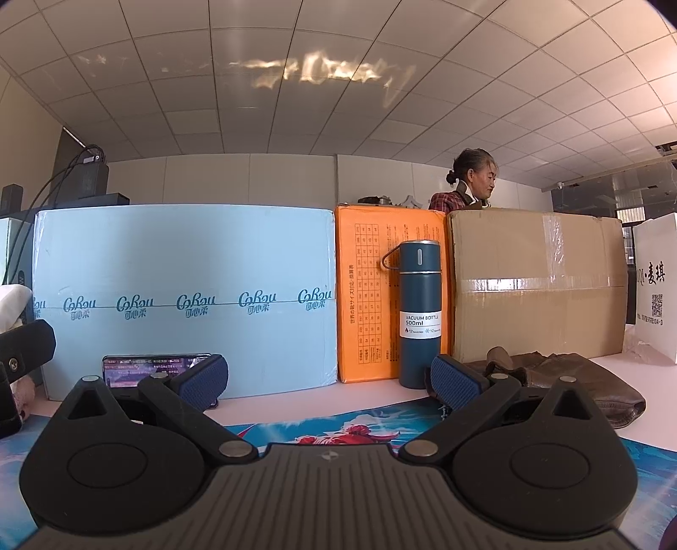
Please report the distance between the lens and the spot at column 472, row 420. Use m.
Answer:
0.065 meters
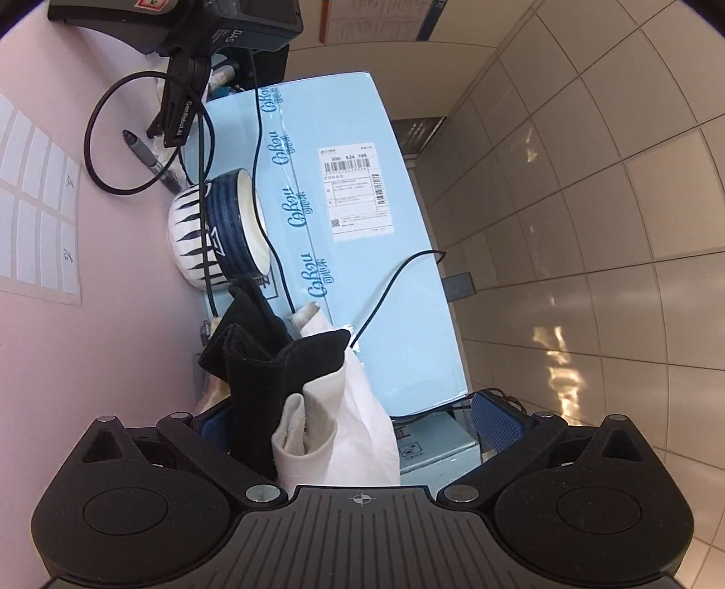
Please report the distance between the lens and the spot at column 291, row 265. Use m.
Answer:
0.339 meters
